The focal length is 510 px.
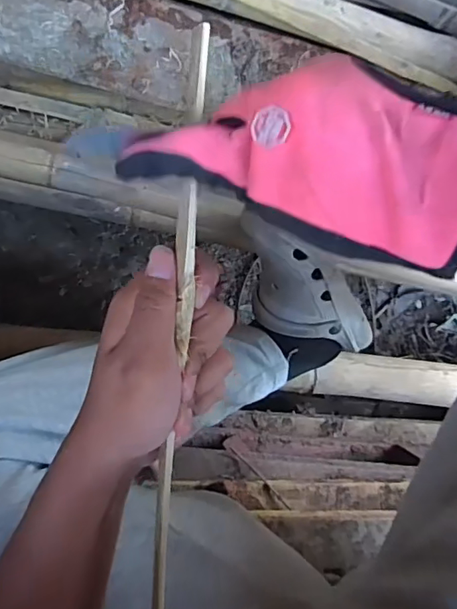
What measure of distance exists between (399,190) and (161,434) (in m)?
0.17

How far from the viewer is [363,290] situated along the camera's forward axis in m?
0.98

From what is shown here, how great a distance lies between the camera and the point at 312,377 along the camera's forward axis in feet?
2.65

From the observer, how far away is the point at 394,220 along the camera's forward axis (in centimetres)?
21.7

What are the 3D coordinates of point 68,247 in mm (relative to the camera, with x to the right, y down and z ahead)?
(-274, -102, 827)

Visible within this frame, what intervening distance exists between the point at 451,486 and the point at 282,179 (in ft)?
1.08

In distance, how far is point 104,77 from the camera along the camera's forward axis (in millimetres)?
581

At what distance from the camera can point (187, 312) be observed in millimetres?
270

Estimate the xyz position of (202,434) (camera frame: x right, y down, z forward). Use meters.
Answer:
(-0.044, 0.182, 0.763)

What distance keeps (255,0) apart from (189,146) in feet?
1.34

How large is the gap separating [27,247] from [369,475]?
1.994ft

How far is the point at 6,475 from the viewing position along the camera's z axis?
1.282 ft

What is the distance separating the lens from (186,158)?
0.23 metres

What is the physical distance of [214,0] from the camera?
0.54m

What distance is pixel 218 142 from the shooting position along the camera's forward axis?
0.745 feet

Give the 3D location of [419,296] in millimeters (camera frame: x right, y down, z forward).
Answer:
(357, -25, 1017)
